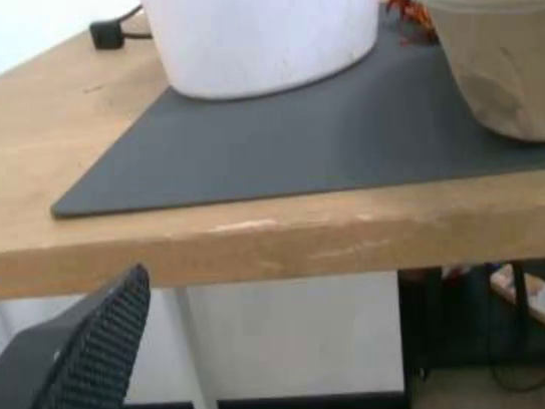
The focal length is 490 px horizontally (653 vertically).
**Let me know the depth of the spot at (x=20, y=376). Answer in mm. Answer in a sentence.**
The z-distance from the camera to the spot at (x=20, y=376) is 83mm.

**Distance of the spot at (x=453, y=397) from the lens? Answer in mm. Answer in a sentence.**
The spot at (x=453, y=397) is at a depth of 1096mm.

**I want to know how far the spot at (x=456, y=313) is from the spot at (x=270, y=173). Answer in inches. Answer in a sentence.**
The straight-line distance between the spot at (x=456, y=313) and the spot at (x=270, y=173) is 42.2in.

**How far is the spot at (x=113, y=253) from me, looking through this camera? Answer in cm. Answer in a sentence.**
From the lens, the spot at (x=113, y=253) is about 23.9cm away.

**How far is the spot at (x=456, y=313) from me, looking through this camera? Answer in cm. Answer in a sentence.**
The estimated depth of the spot at (x=456, y=313) from the camera is 119.9cm.

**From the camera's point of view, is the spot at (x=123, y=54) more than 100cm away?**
Nope

